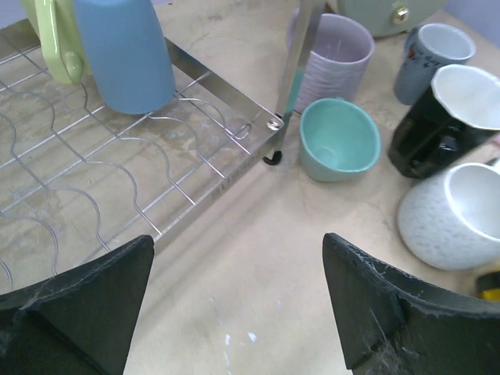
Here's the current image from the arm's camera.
Give the vector from the gripper fingertips to the green mug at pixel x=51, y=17 in cm, in the camera frame with x right, y up, z forward.
(-16.4, 17.2, 10.7)
